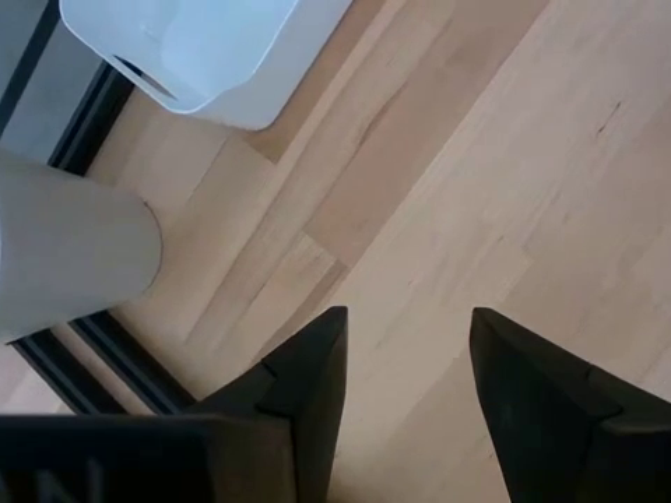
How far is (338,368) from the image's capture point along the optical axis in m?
0.09

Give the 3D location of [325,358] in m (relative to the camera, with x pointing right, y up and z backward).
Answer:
(-0.002, -0.019, -0.080)

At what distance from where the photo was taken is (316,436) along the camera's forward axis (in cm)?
7.6

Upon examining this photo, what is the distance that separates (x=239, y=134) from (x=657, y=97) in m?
0.28

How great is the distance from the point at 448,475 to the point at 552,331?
4.83 inches

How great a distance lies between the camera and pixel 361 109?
321 millimetres

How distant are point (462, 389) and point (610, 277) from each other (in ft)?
0.39

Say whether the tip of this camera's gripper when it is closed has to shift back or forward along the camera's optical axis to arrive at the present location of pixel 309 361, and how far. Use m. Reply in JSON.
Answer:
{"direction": "back", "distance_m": 0.031}

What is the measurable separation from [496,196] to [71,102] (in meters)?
0.36

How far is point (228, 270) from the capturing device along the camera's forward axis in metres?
0.36

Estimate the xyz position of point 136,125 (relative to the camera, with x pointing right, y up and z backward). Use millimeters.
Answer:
(-164, 105, -386)

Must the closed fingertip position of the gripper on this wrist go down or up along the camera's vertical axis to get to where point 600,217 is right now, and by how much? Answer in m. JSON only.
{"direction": "up", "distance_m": 0.042}

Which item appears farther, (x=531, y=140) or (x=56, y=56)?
(x=56, y=56)

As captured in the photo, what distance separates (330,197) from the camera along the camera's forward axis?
330mm

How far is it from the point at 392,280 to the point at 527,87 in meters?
0.15

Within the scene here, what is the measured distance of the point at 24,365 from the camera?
16.91 inches

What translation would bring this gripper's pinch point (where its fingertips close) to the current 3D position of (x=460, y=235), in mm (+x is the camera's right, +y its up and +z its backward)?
(66, 31, -191)

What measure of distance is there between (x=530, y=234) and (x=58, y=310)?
310mm

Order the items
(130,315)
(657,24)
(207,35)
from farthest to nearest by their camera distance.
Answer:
1. (130,315)
2. (207,35)
3. (657,24)

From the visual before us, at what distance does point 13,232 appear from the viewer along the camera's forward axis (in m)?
0.25

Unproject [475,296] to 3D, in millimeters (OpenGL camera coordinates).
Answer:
(94, -30, -297)

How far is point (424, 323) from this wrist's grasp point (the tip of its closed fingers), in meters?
0.21

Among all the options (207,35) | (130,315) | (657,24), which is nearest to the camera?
(657,24)

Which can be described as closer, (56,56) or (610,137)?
(610,137)

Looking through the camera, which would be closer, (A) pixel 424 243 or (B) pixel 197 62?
(A) pixel 424 243

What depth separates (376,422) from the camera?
0.32 m

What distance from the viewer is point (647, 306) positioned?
262 millimetres
